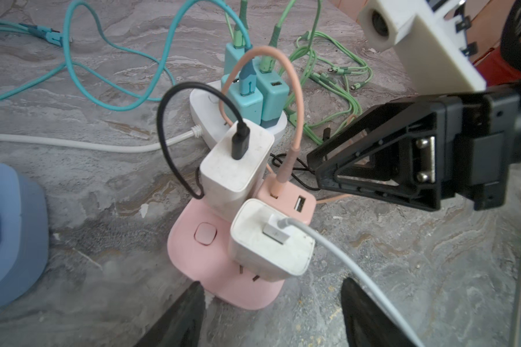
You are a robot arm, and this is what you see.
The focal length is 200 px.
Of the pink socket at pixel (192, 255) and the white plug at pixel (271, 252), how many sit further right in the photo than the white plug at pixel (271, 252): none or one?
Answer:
none
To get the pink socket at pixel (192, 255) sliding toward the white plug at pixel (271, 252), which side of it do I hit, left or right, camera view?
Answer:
left
